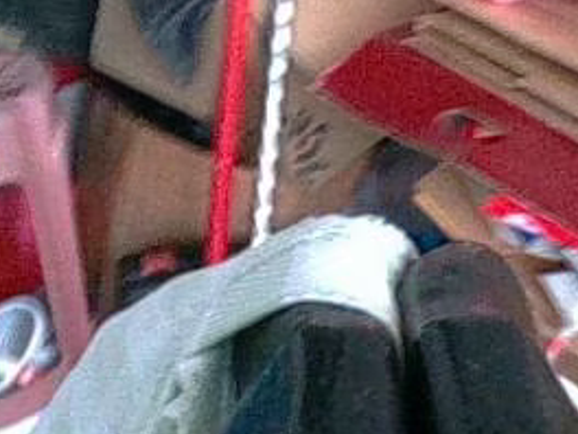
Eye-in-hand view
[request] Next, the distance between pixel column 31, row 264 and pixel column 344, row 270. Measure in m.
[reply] 1.008 m.
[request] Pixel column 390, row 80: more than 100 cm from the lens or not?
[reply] No.
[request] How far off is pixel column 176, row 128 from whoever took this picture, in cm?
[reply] 97.1 cm.
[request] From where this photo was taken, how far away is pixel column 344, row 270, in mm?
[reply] 85 mm.
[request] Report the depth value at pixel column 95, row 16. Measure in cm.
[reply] 100.9 cm.
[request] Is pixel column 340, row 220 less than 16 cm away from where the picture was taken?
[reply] Yes.
